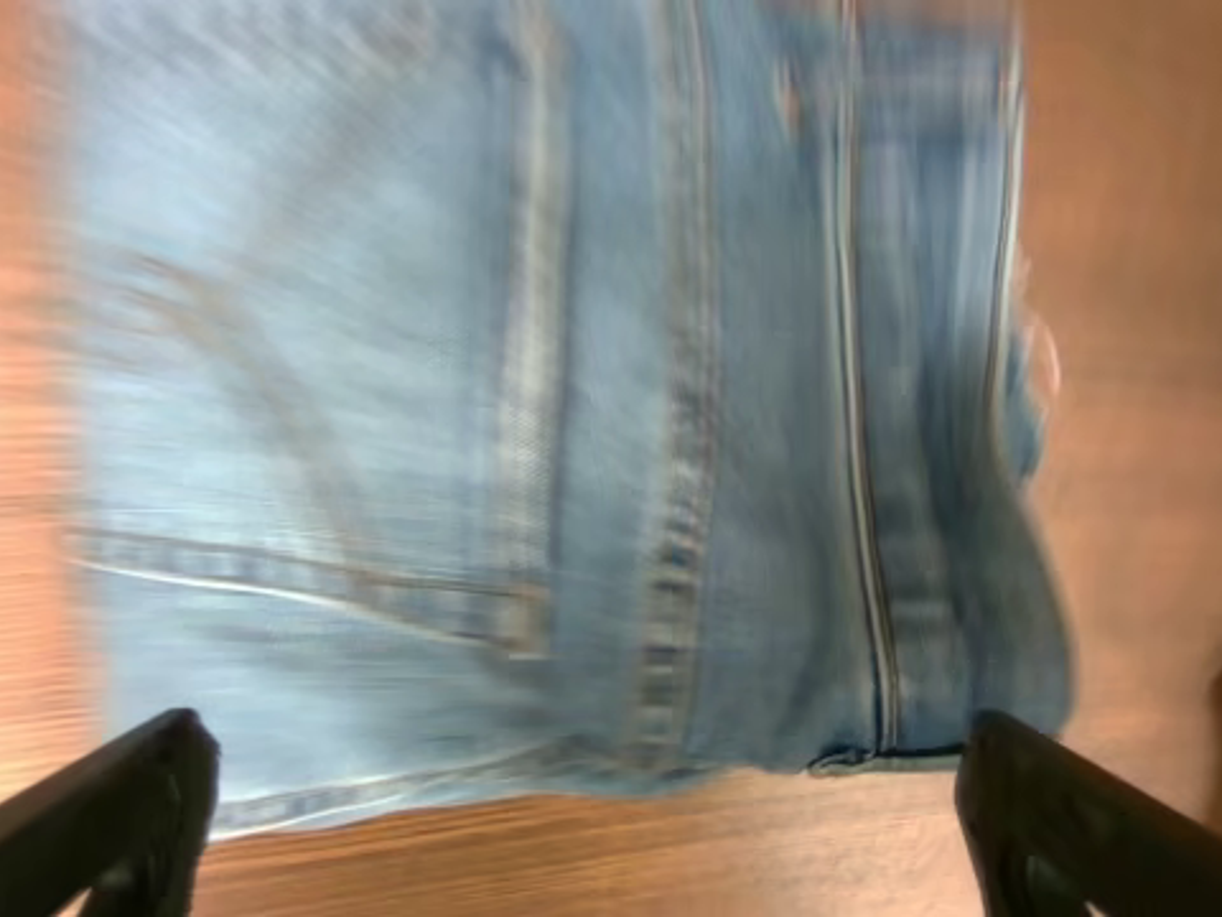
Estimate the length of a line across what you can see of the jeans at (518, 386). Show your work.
Real size ≈ 30.4 cm
Endpoints: (78, 424), (1009, 344)
Size in the image = √((1009 − 78)² + (424 − 344)²) = 934 px
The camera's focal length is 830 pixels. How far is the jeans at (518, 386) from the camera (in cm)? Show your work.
Depth = focal length × real size ÷ size in the image = 830 × 30.4 ÷ 934 = 27.0 cm
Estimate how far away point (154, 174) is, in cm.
21.0
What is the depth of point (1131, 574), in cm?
34.2
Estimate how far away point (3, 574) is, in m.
0.210
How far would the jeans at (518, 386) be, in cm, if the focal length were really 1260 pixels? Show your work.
Depth = focal length × real size ÷ size in the image = 1260 × 30.4 ÷ 934 = 41.0 cm
